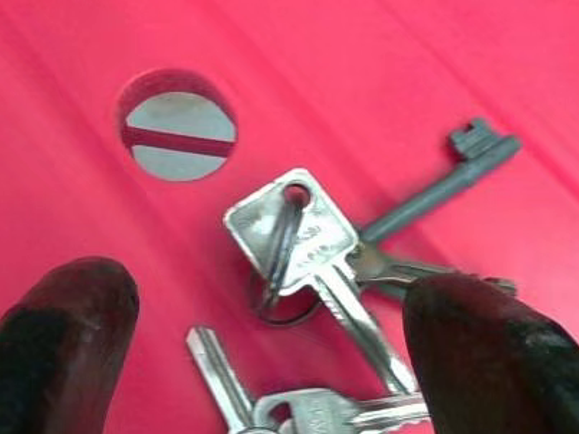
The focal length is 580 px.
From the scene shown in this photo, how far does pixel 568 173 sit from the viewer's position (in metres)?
0.146

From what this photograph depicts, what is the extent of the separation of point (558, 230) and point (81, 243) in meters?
0.110

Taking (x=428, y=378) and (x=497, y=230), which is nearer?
(x=428, y=378)

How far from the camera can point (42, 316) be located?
0.223 feet

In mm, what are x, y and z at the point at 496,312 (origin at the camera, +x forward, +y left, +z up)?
(78, -27, -12)

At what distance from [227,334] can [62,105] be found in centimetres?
7.0

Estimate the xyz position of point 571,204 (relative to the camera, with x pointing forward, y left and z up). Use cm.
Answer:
(14.4, -6.6, 0.3)

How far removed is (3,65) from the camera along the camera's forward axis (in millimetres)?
144

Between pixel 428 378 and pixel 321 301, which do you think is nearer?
pixel 428 378

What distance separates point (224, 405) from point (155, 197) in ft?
0.166

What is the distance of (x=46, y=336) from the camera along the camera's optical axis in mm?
65

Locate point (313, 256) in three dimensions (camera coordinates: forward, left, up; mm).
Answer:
(127, -5, -9)

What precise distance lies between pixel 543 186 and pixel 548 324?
0.261ft

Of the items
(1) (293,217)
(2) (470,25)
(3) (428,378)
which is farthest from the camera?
(2) (470,25)

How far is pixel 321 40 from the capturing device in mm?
154

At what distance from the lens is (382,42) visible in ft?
0.509

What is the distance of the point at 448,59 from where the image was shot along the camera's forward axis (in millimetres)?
155

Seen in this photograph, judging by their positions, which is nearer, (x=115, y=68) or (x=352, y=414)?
(x=352, y=414)

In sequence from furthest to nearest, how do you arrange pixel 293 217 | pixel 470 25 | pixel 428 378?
pixel 470 25 > pixel 293 217 > pixel 428 378

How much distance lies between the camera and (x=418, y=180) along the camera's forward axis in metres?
0.143

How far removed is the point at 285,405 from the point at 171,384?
2.5 centimetres

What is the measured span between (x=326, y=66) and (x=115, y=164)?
5.8 centimetres

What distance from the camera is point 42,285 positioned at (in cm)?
8.0
